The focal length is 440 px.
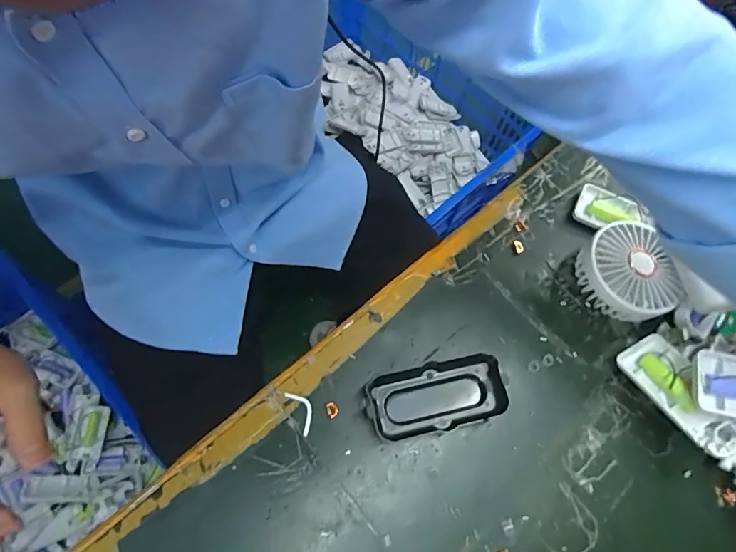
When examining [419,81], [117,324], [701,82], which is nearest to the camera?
[701,82]

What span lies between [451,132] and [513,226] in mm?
673

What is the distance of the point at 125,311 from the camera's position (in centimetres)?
47.8

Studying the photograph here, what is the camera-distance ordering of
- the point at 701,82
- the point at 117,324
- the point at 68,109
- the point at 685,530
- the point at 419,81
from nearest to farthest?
the point at 701,82
the point at 68,109
the point at 685,530
the point at 117,324
the point at 419,81

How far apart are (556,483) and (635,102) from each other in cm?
28.2

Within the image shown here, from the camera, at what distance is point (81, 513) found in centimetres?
68.6

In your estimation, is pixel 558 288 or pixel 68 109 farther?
pixel 558 288

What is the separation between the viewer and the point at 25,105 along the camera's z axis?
0.790 feet

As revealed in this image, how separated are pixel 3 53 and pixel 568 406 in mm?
435

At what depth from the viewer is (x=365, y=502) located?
1.104ft

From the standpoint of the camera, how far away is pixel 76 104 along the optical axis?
0.250 meters

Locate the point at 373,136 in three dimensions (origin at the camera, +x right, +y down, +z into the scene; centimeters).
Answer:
(1.5, -32.5, 99.6)

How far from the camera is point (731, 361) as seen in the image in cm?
31.6

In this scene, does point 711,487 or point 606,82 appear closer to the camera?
point 606,82

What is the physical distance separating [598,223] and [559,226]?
3.6 centimetres

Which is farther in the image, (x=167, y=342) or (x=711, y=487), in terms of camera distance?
(x=167, y=342)

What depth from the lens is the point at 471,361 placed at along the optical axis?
37.0 centimetres

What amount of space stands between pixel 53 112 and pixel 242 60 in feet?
0.361

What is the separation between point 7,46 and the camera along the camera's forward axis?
0.690 ft

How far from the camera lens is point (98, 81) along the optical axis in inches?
9.55

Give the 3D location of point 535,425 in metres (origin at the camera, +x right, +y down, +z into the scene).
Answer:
(0.137, 0.121, 0.357)

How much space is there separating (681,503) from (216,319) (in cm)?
46.5

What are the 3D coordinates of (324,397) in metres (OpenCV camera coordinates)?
(-0.035, 0.098, 0.365)
